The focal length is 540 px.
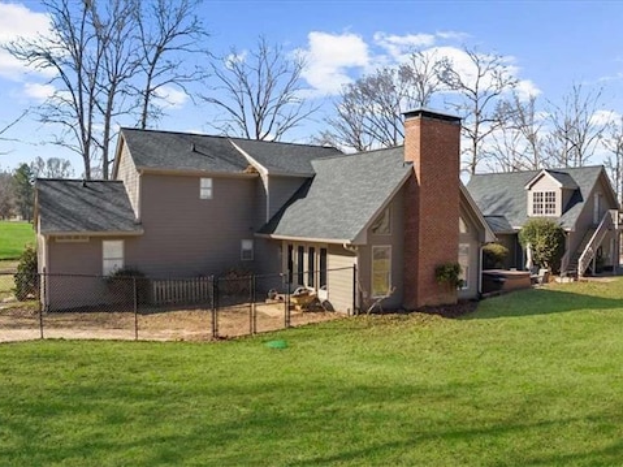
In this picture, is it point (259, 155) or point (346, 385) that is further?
point (259, 155)

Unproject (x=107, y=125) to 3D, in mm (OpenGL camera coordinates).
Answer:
(-11572, 6139, -31431)

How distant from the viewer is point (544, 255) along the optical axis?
2508 cm

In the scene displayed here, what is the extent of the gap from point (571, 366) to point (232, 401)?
21.0ft

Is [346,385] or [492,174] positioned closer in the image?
[346,385]

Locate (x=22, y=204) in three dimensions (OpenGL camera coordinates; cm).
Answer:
(-3601, 358, -6973)

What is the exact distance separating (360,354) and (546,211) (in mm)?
19682

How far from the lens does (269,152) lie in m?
22.6

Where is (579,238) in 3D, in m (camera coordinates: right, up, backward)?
(13.36, -0.26, -26.23)

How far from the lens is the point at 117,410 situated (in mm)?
7965

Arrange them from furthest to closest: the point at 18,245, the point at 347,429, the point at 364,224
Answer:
the point at 18,245 > the point at 364,224 > the point at 347,429

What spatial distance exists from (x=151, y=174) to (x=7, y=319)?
6.54 meters

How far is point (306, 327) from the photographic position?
1418cm

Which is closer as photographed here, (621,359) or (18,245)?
(621,359)

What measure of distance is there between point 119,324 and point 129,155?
7.55m

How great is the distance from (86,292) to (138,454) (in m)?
13.0

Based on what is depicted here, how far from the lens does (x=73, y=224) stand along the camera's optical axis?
1806cm

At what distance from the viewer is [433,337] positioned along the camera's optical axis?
12915mm

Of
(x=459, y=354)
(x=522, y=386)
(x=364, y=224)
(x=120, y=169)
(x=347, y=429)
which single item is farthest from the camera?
(x=120, y=169)

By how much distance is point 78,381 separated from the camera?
364 inches

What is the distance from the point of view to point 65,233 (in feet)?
57.6

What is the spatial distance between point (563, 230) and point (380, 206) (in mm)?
14109

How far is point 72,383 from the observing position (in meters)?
9.18
